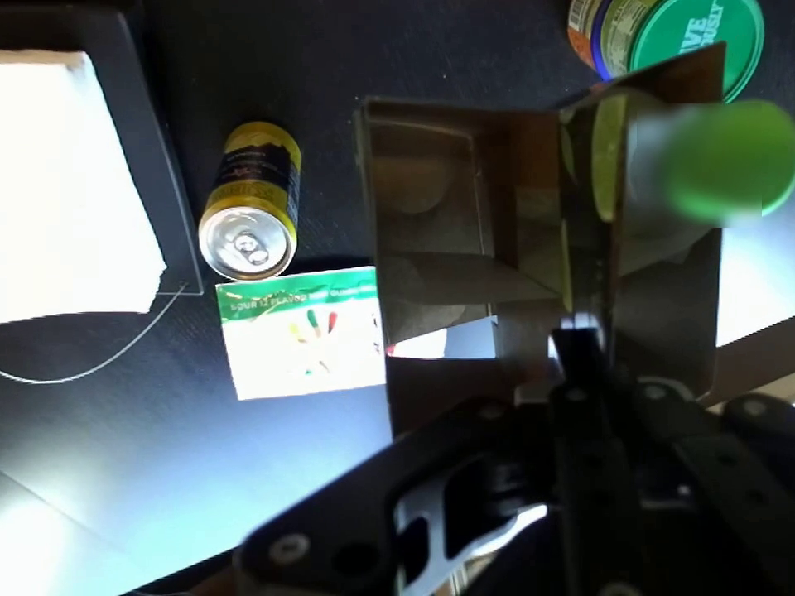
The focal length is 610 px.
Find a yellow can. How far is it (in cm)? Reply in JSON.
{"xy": [248, 228], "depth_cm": 37.1}
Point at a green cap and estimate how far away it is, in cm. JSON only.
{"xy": [689, 23], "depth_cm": 37.1}
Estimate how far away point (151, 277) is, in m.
0.46
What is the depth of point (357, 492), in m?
0.10
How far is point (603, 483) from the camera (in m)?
0.09
